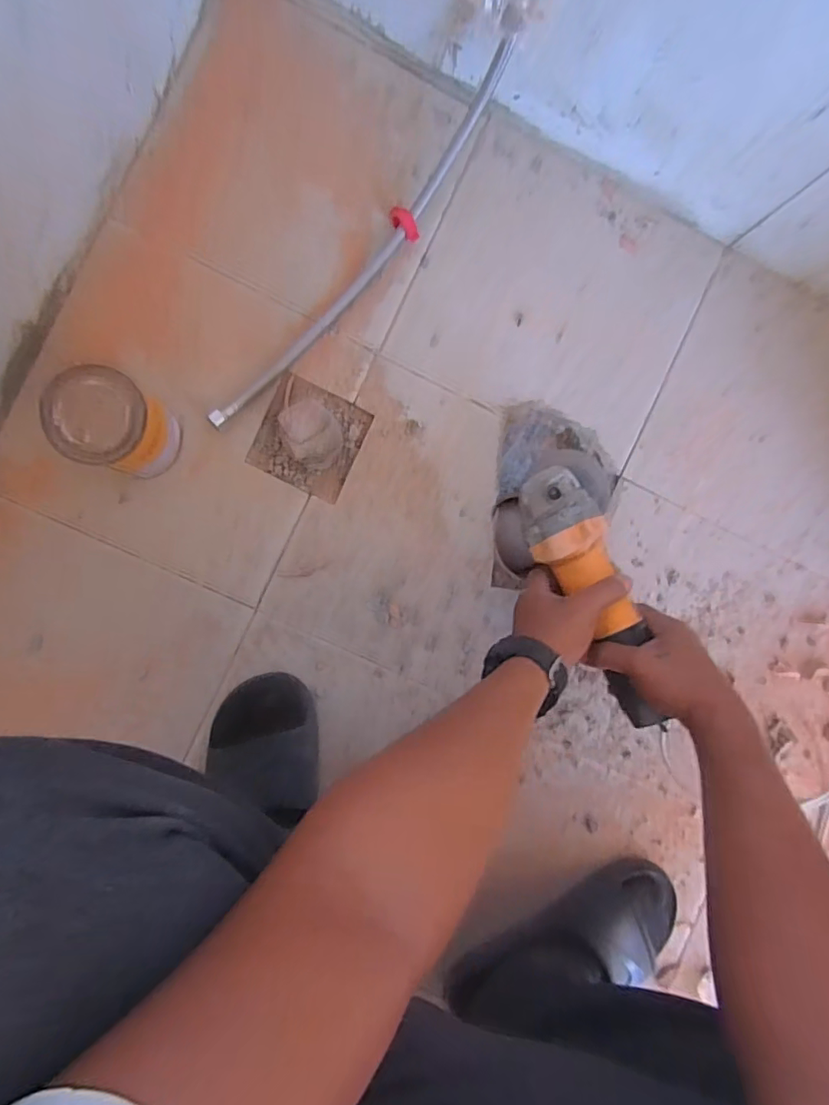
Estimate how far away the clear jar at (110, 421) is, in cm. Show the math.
Opposite edges: (40, 425), (180, 425)
Real size ≈ 12.7 cm
Size in pixels = 180 - 40 = 140 px
Focal length ≈ 550 px
Depth = focal length · real size / size in pixels = 550 · 12.7 / 140 = 49.9 cm
